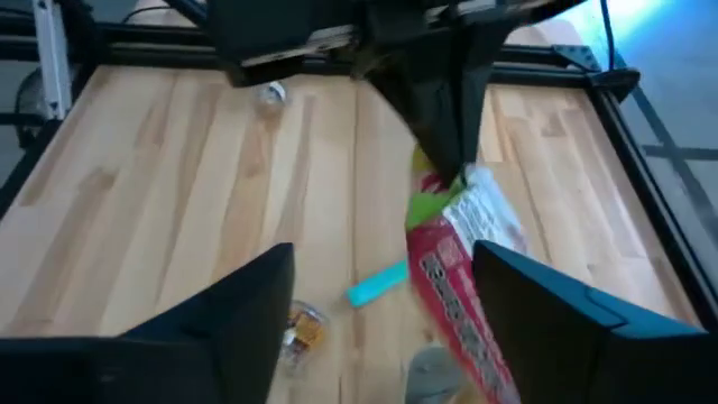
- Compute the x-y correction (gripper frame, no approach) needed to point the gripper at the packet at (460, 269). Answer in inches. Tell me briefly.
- Shift 1.3 inches right and 0.9 inches down.
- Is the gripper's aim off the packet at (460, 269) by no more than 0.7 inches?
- no
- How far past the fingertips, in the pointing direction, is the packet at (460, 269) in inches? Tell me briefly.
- About 1.3 inches along the axis.
